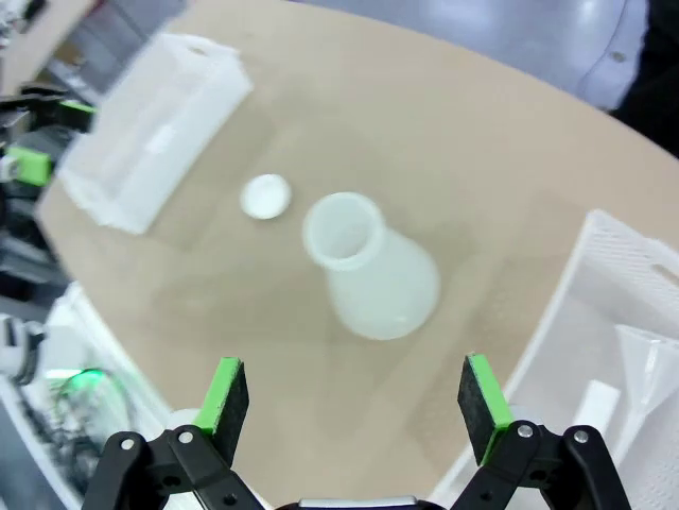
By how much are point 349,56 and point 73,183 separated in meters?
0.44

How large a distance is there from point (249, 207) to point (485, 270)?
0.890 feet

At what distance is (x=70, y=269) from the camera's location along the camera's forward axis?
522 millimetres

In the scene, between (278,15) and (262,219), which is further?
(278,15)

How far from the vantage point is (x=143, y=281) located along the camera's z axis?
469 mm

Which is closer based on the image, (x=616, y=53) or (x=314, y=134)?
(x=314, y=134)

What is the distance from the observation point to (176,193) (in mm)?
492

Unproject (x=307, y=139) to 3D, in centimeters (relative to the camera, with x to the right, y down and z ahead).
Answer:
(-4.1, -14.9, 45.8)

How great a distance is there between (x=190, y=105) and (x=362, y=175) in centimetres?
23.8

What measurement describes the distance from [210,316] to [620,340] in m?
0.44

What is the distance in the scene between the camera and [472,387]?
0.12m

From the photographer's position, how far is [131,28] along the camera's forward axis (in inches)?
90.99

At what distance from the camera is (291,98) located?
48.6 cm

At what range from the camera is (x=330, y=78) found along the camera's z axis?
0.48m

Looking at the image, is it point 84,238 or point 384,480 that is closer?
point 384,480

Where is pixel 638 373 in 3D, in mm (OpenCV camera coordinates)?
(294, 111, 286)

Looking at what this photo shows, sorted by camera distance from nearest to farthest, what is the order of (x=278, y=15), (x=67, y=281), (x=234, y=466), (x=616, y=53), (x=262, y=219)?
(x=234, y=466)
(x=262, y=219)
(x=278, y=15)
(x=616, y=53)
(x=67, y=281)

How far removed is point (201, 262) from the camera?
449 millimetres

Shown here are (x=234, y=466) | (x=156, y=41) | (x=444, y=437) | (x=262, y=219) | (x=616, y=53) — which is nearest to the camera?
(x=444, y=437)

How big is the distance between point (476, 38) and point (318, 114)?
1.51 metres

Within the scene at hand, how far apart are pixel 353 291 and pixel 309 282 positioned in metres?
0.14

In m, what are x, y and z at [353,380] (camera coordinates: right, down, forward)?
(0.013, 0.117, 0.364)

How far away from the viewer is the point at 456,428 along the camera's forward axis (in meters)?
0.33
